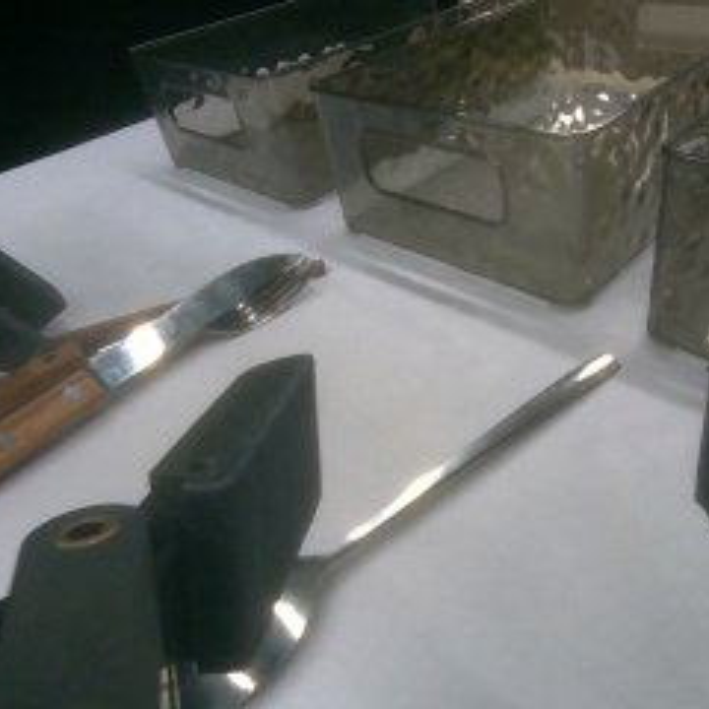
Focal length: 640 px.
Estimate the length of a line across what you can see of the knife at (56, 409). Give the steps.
Actual span ≈ 1.8 cm
Edge pixels: (43, 390), (69, 429)
Span in pixels = sqrt((69 - 43)^2 + (429 - 390)^2) = 47 px
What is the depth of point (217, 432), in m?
0.075
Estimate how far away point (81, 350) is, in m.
0.253
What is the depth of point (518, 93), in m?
0.436
